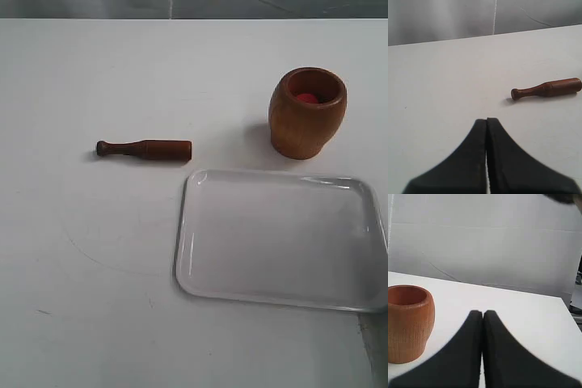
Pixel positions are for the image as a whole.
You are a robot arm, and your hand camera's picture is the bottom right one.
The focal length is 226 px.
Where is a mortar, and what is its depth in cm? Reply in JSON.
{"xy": [402, 322], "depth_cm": 35.1}
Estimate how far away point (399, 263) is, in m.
0.834
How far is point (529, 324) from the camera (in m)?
0.561
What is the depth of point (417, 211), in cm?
76.6
